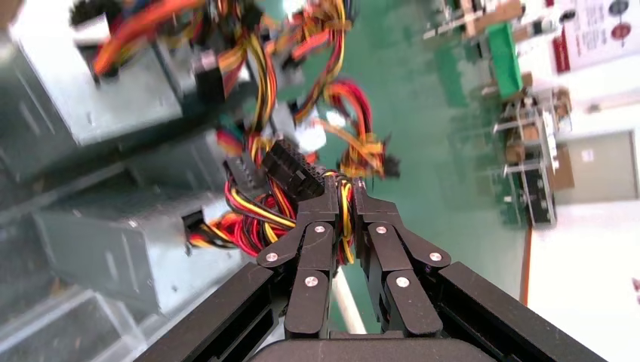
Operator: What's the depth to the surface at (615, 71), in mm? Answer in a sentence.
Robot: Relative to the camera, the surface at (615, 71) sits at a depth of 2945 mm.
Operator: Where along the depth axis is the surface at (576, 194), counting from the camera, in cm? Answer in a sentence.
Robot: Measured from the camera, the surface at (576, 194) is 342 cm away.
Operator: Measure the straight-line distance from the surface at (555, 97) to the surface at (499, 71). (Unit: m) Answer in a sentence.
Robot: The vector from the surface at (555, 97) to the surface at (499, 71) has a length of 0.82 m.
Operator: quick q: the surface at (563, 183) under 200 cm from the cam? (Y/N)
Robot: N
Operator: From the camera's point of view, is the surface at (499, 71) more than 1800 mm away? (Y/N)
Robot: Y
